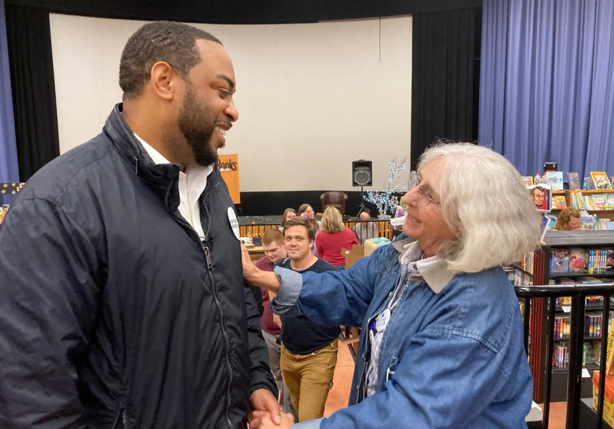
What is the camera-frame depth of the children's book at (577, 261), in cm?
366.8
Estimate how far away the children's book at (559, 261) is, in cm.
364.6
